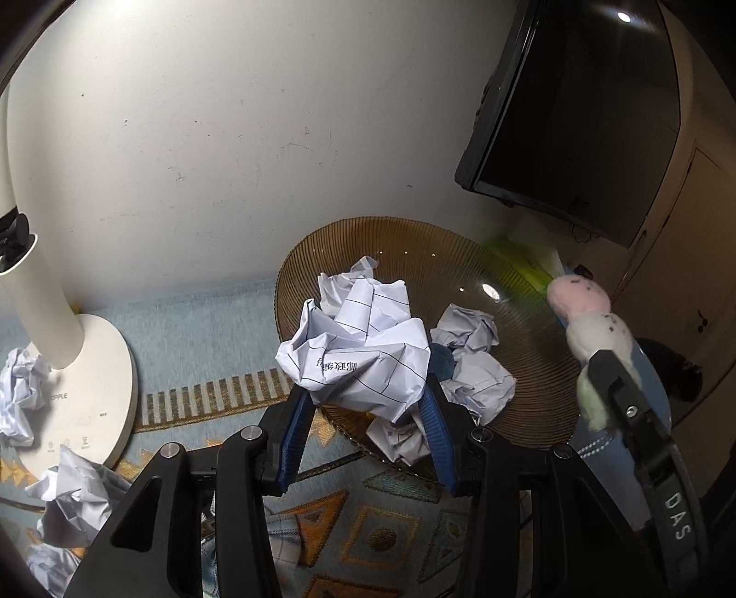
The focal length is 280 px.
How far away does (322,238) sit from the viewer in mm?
251

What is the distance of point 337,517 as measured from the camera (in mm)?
155

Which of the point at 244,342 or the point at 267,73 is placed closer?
the point at 267,73

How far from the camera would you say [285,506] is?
0.150 metres

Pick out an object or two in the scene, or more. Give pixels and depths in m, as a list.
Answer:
- ribbed amber bowl (520, 294): 0.307 m
- patterned mat (377, 528): 0.154 m

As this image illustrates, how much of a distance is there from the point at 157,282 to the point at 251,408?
16.0 cm

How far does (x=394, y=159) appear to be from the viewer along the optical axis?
0.259m

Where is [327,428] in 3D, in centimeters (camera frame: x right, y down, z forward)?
(-2.7, 9.2, 20.3)

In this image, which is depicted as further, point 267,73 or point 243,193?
point 243,193

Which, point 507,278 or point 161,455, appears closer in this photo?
point 161,455

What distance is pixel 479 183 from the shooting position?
0.180 m

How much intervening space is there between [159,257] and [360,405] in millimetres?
230

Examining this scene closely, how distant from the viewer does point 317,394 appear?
0.361 ft

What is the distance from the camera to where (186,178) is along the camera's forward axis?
181 mm

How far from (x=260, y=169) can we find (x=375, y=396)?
20.2cm

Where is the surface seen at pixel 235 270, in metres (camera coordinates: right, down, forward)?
(-0.129, -0.038, 0.269)

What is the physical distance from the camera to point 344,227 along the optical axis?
26.7cm

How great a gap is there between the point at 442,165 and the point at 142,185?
301 millimetres
